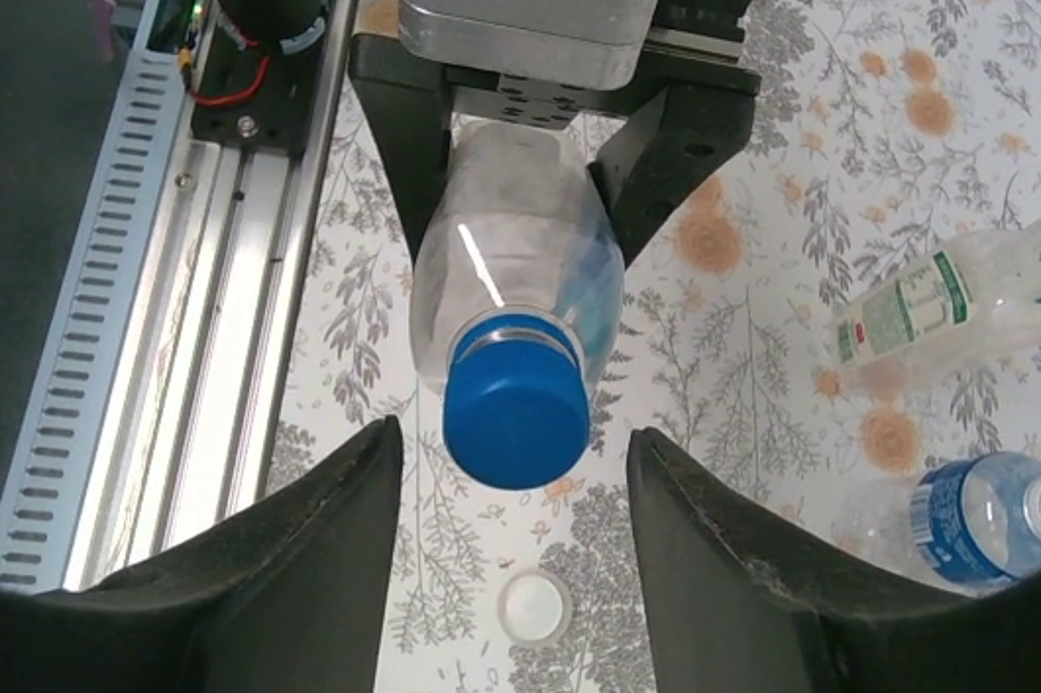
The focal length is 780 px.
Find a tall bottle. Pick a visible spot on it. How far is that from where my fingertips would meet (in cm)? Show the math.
Where the fingertips would meet: pixel (513, 444), depth ≈ 14.9 cm
Tall bottle: pixel (986, 297), depth ≈ 38.0 cm
Ahead = object depth − fingertip depth = 38.0 − 14.9 = 23.1 cm
Right of the fingertips ≈ 23.2 cm
Down from the fingertips ≈ -4.2 cm
Straight-line distance = √(ahead² + right² + down²) = √(23.1² + 23.2² + (-4.2)²) = 33.0 cm
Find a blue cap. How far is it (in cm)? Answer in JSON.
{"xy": [515, 397], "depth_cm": 15.0}
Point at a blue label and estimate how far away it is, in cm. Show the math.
Position in the image: (939, 525)
Opposite edges: (939, 470), (970, 584)
Size in the image = √((970 − 939)² + (584 − 470)²) = 118 px
True size ≈ 5.6 cm
Distance = focal length × true size ÷ size in the image = 780 × 5.6 ÷ 118 = 37.0 cm
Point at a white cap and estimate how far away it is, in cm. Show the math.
Position in the image: (533, 607)
Opposite edges: (535, 570), (535, 646)
Size in the image = 646 − 570 = 76 px
True size ≈ 4.1 cm
Distance = focal length × true size ÷ size in the image = 780 × 4.1 ÷ 76 = 42.1 cm
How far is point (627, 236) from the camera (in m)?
0.225
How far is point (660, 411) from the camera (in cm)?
47.6
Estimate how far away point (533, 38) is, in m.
0.128
